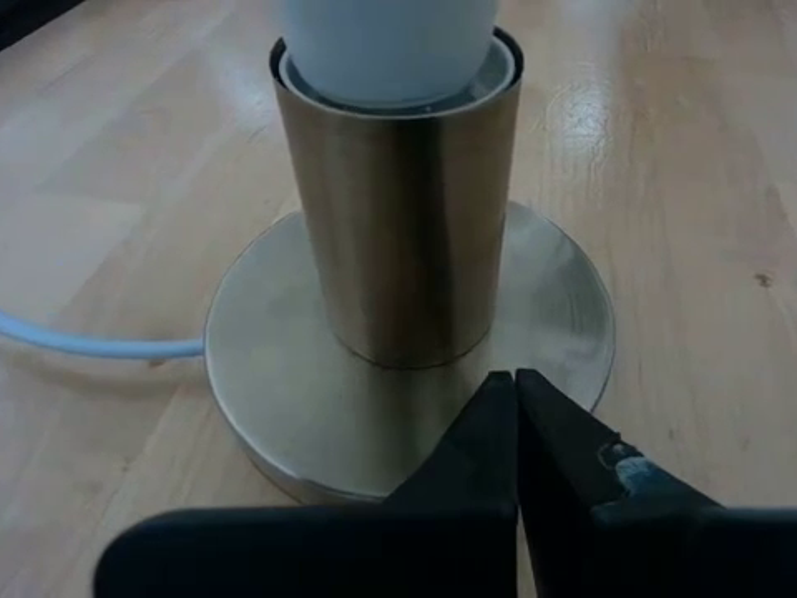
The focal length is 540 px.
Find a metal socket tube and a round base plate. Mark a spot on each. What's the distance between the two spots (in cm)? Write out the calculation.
Metal socket tube: at (400, 171), depth ≈ 8.5 cm
Round base plate: at (341, 421), depth ≈ 11.7 cm
Offset across the image ≈ 4.9 cm
Depth offset = 11.7 − 8.5 = 3.2 cm
Total distance = √(offset across the image² + depth offset²) = √(4.9² + 3.2²) = 5.9 cm
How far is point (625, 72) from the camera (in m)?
0.253
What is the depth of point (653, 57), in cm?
26.5
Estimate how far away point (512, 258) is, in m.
0.154
